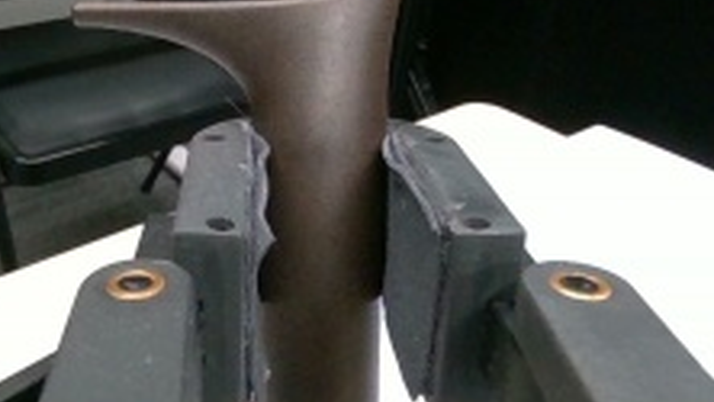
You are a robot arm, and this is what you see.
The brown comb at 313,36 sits 9.7 cm from the camera.
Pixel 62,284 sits 34.2 cm from the camera.
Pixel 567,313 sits 7.3 cm from the camera.
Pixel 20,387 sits 7.1 cm from the camera.
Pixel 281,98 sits 9.8 cm from the camera.
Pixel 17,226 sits 134.7 cm from the camera.
